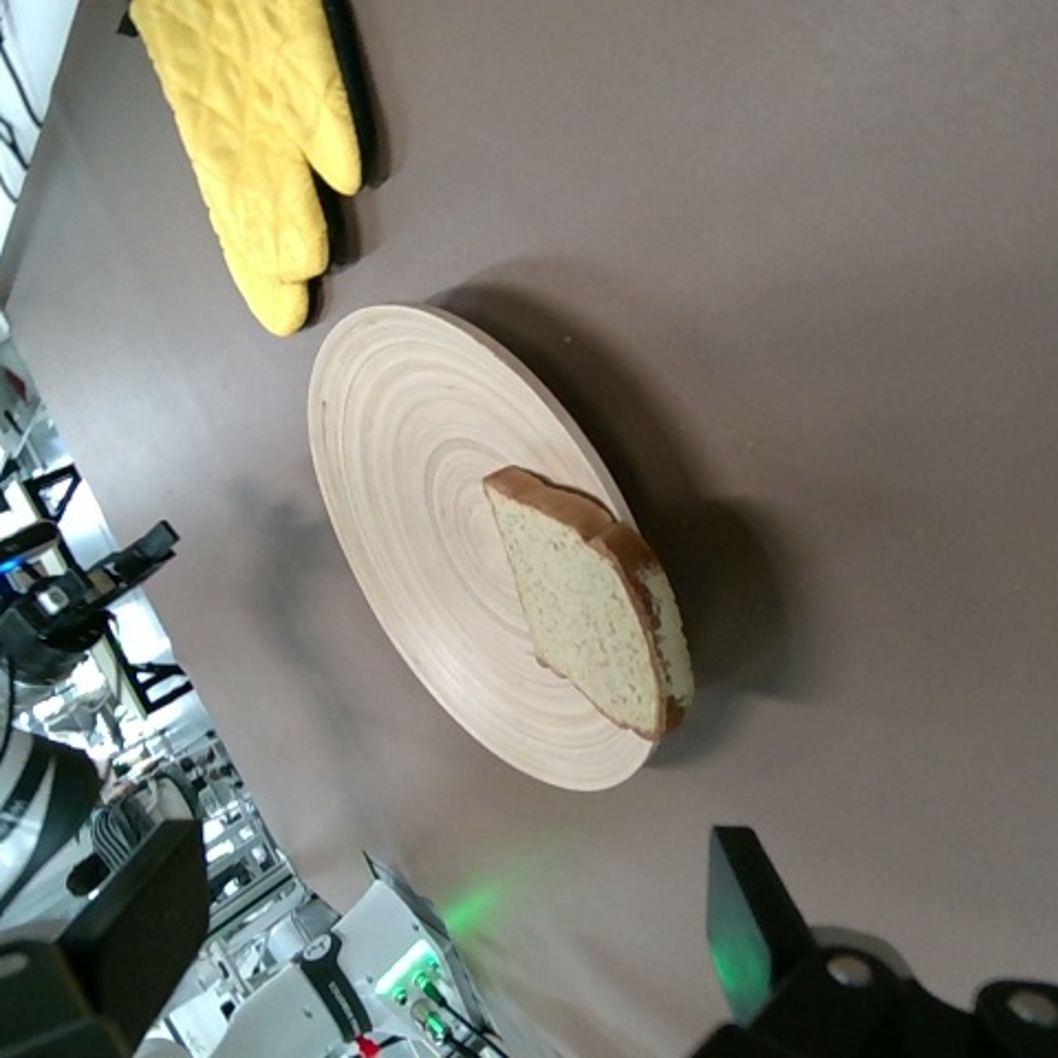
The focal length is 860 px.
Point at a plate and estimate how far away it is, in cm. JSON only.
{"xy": [406, 508], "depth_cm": 54.9}
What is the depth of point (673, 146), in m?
0.309
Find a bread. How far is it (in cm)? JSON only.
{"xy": [587, 600], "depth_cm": 36.8}
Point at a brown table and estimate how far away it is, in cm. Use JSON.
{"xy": [869, 287], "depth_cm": 27.7}
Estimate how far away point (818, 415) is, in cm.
31.3
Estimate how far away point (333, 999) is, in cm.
99.2
